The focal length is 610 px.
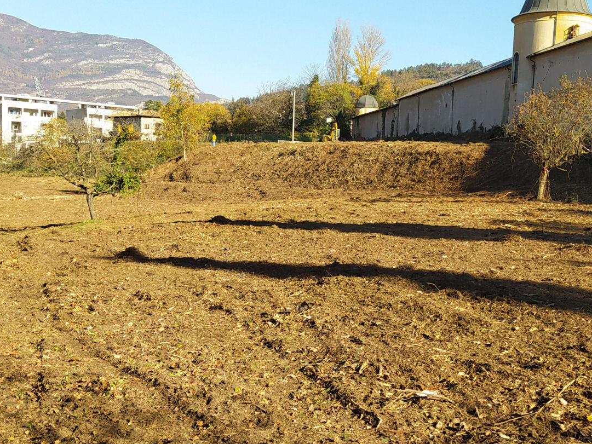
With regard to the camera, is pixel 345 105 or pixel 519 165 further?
pixel 345 105

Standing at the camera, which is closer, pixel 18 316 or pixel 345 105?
pixel 18 316

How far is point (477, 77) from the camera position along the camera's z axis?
1646 inches

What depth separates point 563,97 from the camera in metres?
18.0

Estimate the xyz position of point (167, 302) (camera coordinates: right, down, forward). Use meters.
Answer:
(-1.60, 1.03, 7.96)

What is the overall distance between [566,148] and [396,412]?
16.2 m

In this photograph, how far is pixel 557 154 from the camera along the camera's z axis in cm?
1836

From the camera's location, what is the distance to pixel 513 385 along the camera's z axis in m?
4.66

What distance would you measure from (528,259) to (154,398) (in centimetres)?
675

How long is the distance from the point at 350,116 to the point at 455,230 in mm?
54920

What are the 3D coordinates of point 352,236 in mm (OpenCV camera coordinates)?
(1222, 311, 12827)

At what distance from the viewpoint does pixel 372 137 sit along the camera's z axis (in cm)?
6152

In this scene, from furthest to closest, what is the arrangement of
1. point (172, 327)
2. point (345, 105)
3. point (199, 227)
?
point (345, 105)
point (199, 227)
point (172, 327)

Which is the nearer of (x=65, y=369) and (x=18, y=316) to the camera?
(x=65, y=369)

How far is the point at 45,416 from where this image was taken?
4.59 m

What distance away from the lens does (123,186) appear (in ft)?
59.3

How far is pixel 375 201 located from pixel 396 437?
1834 cm

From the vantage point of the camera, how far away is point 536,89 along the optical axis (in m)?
33.5

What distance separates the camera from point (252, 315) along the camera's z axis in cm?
716

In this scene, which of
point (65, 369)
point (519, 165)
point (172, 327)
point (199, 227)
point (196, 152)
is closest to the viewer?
point (65, 369)

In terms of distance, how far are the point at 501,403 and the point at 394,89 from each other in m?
76.0

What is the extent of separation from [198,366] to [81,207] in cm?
2190

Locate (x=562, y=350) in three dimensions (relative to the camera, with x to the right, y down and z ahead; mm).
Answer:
(2461, 1187, 5342)
